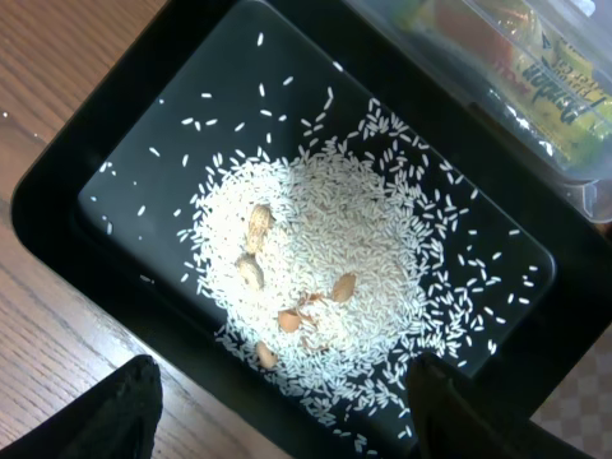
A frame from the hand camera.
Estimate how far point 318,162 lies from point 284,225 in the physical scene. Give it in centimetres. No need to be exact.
About 4 cm
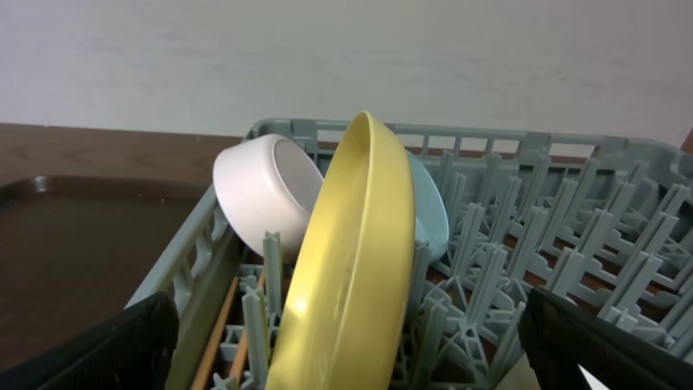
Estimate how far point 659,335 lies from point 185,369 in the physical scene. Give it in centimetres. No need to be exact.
About 36 cm
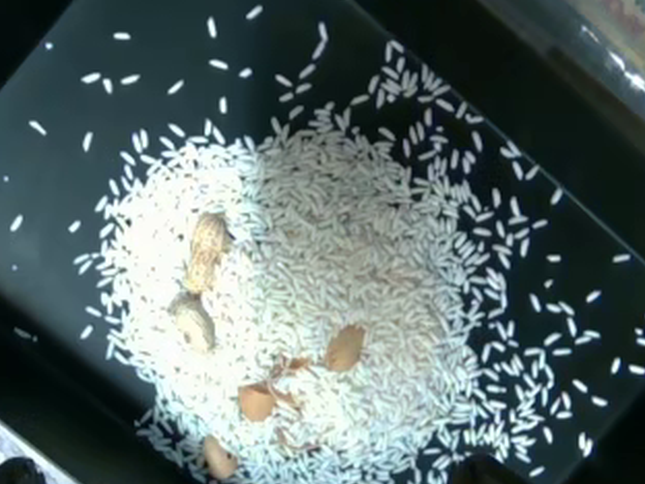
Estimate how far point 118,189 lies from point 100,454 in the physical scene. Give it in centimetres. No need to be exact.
About 9 cm
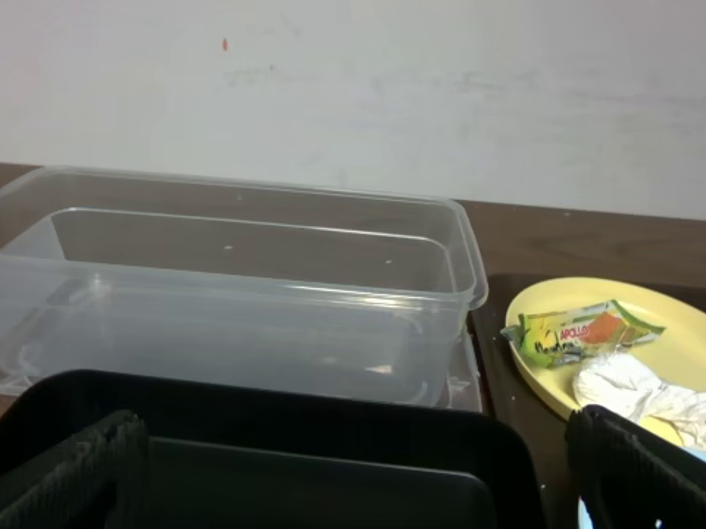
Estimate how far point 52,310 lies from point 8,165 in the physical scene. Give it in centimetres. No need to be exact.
About 49 cm
